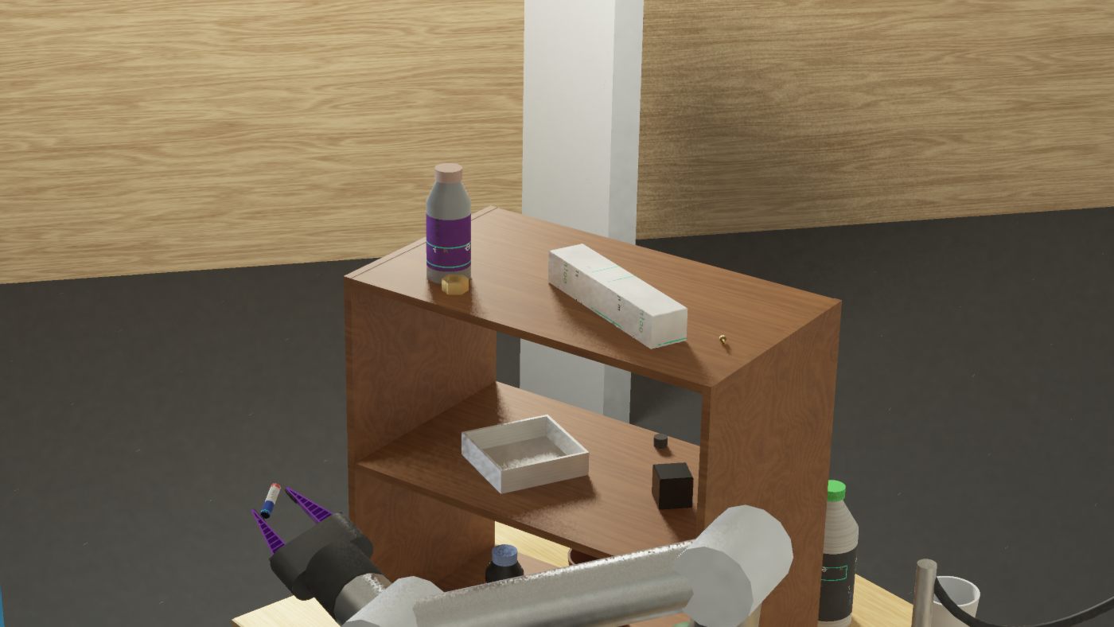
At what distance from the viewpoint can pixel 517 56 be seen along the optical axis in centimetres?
596.0

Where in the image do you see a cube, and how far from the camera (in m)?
[672,485], 2.485 m

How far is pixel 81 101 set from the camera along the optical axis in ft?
18.845

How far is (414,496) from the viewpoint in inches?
106.47

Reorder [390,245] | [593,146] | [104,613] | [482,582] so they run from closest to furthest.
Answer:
[482,582] < [104,613] < [593,146] < [390,245]

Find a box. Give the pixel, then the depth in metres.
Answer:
(617, 296), 2.369 metres

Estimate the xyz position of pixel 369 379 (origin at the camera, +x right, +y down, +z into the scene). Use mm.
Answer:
(-213, 76, 2568)

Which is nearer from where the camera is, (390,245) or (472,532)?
(472,532)

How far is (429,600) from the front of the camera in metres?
2.165

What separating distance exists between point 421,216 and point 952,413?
5.240 ft

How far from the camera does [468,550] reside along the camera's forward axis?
2.835 metres

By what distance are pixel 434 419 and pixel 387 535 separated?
14.8cm

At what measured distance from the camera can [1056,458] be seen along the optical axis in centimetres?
508.1

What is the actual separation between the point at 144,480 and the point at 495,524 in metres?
2.123

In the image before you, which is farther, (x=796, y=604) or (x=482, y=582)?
(x=482, y=582)

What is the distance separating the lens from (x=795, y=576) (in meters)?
2.537

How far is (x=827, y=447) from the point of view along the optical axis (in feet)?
8.283

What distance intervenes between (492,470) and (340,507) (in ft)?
7.626

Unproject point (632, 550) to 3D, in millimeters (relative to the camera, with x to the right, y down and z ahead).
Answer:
(81, 253, 2412)
